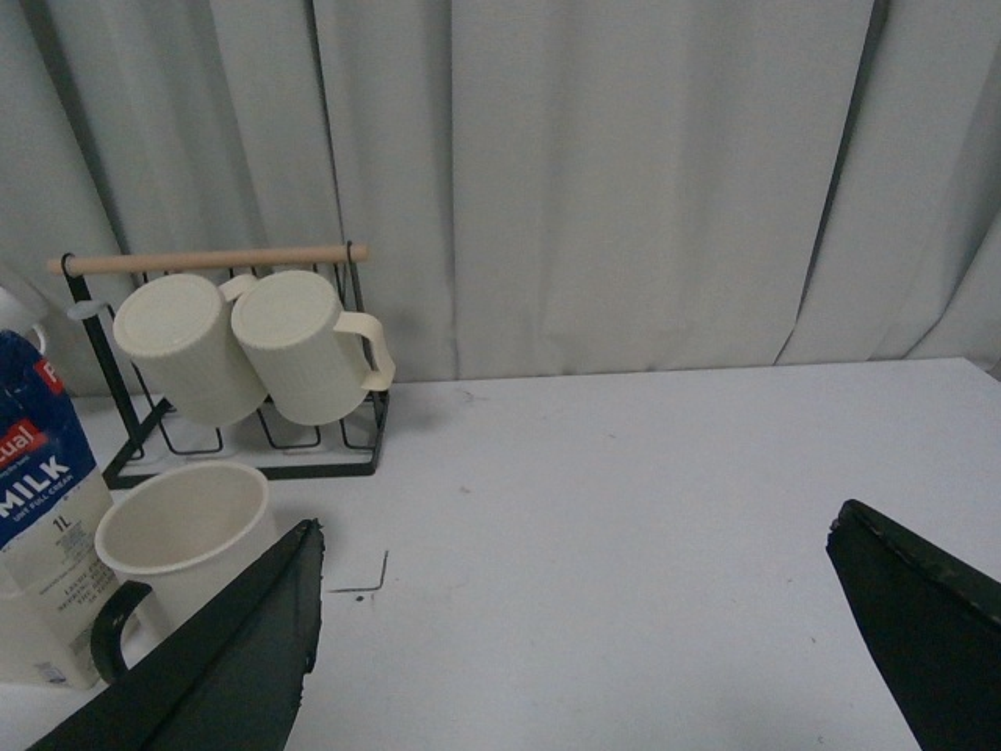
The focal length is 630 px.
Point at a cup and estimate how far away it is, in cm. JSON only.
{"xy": [293, 327], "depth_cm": 42.2}
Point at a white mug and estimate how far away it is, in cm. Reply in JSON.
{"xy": [172, 324], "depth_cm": 42.1}
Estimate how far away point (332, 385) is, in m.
0.462
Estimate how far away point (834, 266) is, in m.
0.580
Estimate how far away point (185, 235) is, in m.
0.522
